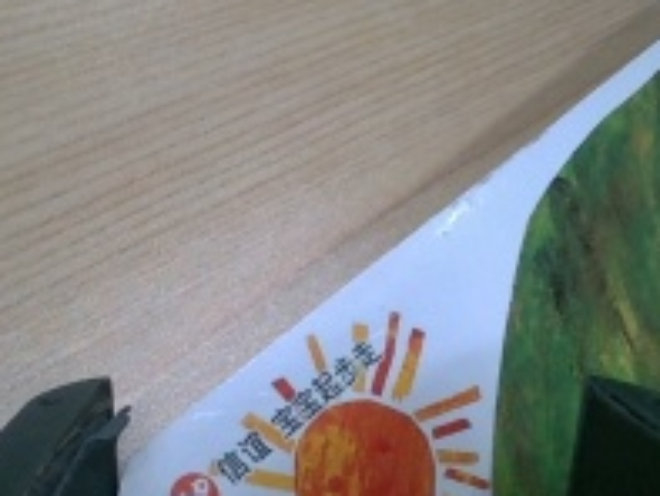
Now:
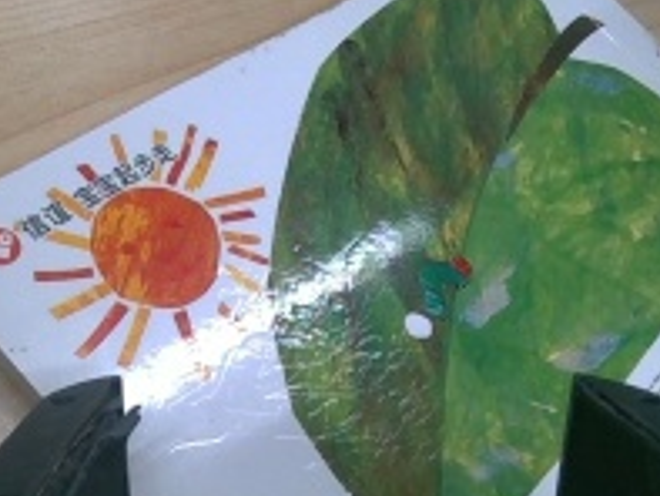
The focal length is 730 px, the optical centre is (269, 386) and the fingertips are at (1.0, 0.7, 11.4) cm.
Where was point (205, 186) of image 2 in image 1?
[414, 393]
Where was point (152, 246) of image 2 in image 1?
[361, 478]
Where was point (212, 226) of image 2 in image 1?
[425, 444]
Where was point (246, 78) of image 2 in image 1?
[450, 242]
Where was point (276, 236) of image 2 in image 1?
[495, 449]
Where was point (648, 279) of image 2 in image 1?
out of view
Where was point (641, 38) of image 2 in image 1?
out of view
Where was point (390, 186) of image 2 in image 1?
[616, 368]
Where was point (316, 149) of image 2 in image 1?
[532, 328]
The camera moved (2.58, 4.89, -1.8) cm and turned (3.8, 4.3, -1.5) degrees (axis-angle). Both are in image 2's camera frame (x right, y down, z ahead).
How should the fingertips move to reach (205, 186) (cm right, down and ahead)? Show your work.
In image 1: (414, 393)
Lens distortion: small
Corrected for the turn = (414, 393) rotated by (-3.8, -4.3, 1.5) degrees = (357, 444)
Shift in y = 444 - 186 = 258 px
Pixels from centre = 444 - 386 = 58 px
Depth = (focal length · move down - pixels from centre · move ahead) / shift = (730 · 4.89 - 58 · (-1.8)) / 258 = (3569.7 - (-104.4)) / 258 = 3674.1 / 258 = 14.2 cm
Right of the camera = (x - centre x) · depth / focal length = (205 - 269) · 14.2 / 730 = -1.2 cm
Down from the camera = (y - centre y) · depth / focal length = (186 - 386) · 14.2 / 730 = -3.9 cm
From the fingertips = (right, down, depth) - fingertips = (-1.2, -3.9, 14.2) - (1.0, 0.7, 11.4) = (-2.2, -4.6, 2.8) cm
Is that point where the fingertips would close? no
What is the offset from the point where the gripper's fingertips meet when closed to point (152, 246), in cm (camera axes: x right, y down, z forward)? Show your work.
In image 1: (361, 478)
Lens distortion: small
Corrected for the turn = (361, 478) rotated by (-3.8, -4.3, 1.5) degrees = (303, 529)
Shift in y = 529 - 246 = 283 px
Pixels from centre = 529 - 386 = 143 px
Depth = (focal length · move down - pixels from centre · move ahead) / shift = (730 · 4.89 - 143 · (-1.8)) / 283 = (3569.7 - (-257.4)) / 283 = 3827.1 / 283 = 13.5 cm
Right of the camera = (x - centre x) · depth / focal length = (152 - 269) · 13.5 / 730 = -2.2 cm
Down from the camera = (y - centre y) · depth / focal length = (246 - 386) · 13.5 / 730 = -2.6 cm
From the fingertips = (right, down, depth) - fingertips = (-2.2, -2.6, 13.5) - (1.0, 0.7, 11.4) = (-3.2, -3.3, 2.1) cm
Is that point where the fingertips would close? no
